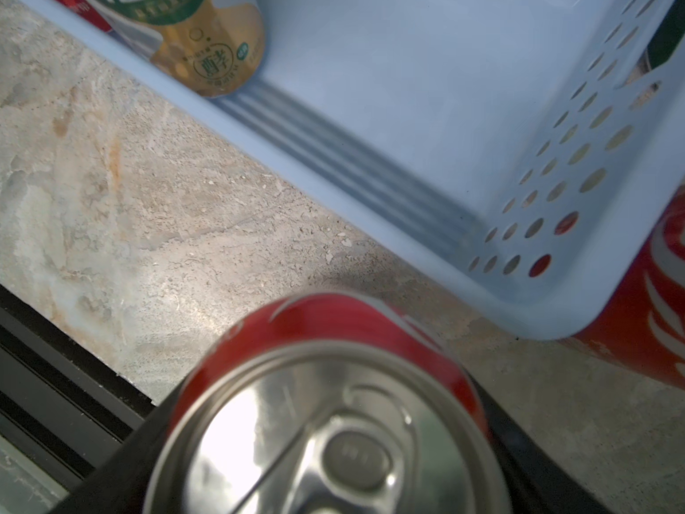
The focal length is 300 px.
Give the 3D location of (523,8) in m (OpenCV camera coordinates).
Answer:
(0.109, -0.141, 0.188)

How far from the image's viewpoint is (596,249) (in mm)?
85

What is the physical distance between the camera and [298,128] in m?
0.177

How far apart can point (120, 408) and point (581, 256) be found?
0.222 metres

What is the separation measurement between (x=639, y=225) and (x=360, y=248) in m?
0.108

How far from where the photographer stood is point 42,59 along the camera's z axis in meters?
0.181

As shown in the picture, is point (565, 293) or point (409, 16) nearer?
point (565, 293)

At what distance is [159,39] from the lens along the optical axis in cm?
12.1

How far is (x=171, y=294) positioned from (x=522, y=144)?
0.703ft

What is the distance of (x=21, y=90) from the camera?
7.03 inches

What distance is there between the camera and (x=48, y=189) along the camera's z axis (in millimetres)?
172

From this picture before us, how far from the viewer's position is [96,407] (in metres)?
0.163

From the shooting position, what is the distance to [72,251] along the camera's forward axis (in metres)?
0.169

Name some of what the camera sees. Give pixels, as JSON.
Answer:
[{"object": "held red can", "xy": [322, 360]}]

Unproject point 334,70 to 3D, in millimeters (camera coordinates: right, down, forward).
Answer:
(-5, -107, 183)

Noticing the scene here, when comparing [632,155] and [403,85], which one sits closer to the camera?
[632,155]

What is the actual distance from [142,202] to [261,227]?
0.245 ft

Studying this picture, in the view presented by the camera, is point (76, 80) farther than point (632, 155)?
Yes
